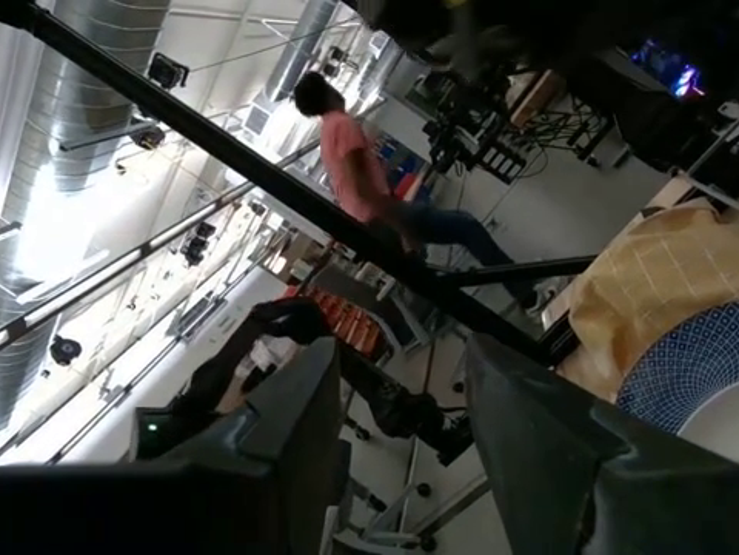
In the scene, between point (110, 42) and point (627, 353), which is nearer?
point (627, 353)

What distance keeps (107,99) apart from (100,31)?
42.5 centimetres

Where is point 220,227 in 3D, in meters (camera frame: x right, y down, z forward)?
(-1.515, -0.510, 5.044)

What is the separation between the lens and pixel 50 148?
259.2 centimetres

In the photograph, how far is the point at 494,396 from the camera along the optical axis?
8.8 centimetres

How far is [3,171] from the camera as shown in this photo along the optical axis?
2306mm

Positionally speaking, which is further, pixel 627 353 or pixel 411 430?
pixel 411 430

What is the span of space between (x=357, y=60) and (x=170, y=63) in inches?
83.48

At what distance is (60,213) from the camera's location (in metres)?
2.944

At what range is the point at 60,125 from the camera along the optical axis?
101.63 inches

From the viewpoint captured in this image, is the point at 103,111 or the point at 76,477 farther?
the point at 103,111

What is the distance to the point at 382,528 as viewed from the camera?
2.443 m

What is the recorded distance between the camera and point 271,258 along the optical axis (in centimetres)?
515.5

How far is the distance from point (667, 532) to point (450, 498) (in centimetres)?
243.3

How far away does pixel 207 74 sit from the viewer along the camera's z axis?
4.248 m

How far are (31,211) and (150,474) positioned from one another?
10.759 ft

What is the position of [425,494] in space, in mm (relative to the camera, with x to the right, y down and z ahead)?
(274, 1064, 2471)

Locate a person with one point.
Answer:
(357, 154)
